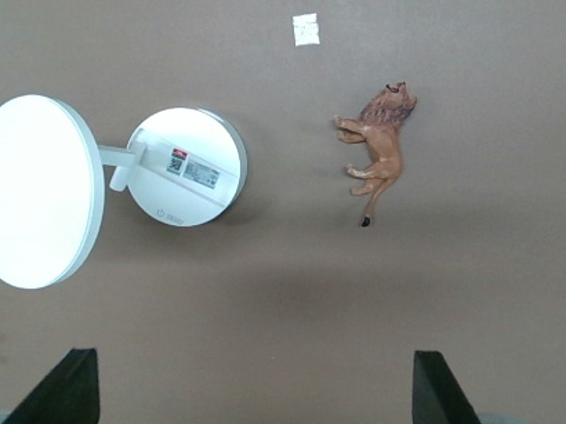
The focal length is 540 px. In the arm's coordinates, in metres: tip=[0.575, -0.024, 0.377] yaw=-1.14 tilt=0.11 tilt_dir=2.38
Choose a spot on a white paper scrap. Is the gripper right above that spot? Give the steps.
White paper scrap: at (307, 31)
Going straight down, the gripper lands at: (321, 172)
Offset right in the picture ≈ -0.012 m
Offset up in the picture ≈ 0.142 m
Picture right, in the arm's axes = (cos(yaw), sin(yaw)) = (cos(-1.14), sin(-1.14)) = (0.418, -0.909)
Picture up, in the arm's axes = (-sin(yaw), cos(yaw)) = (0.909, 0.418)
Move = offset right · picture right + offset up · picture up = -0.012 · (0.418, -0.909) + 0.142 · (0.909, 0.418) = (0.124, 0.070) m
New position = tip + move = (0.575, -0.024) + (0.124, 0.070) = (0.699, 0.046) m
Length of the move = √(0.124² + 0.070²) = 0.142 m
Lined up (within 0.02 m)? 0.142 ≥ 0.02, so no
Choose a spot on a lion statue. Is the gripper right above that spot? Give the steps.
Lion statue: at (381, 152)
Going straight down, the gripper lands at: (321, 172)
Offset right in the picture ≈ 0.059 m
Offset up in the picture ≈ 0.021 m
Picture right, in the arm's axes = (cos(yaw), sin(yaw)) = (cos(-1.14), sin(-1.14)) = (0.418, -0.909)
Picture up, in the arm's axes = (-sin(yaw), cos(yaw)) = (0.909, 0.418)
Move = offset right · picture right + offset up · picture up = 0.059 · (0.418, -0.909) + 0.021 · (0.909, 0.418) = (0.044, -0.045) m
New position = tip + move = (0.575, -0.024) + (0.044, -0.045) = (0.619, -0.069) m
Length of the move = √(0.044² + (-0.045)²) = 0.063 m
Lined up (within 0.02 m)? 0.063 ≥ 0.02, so no
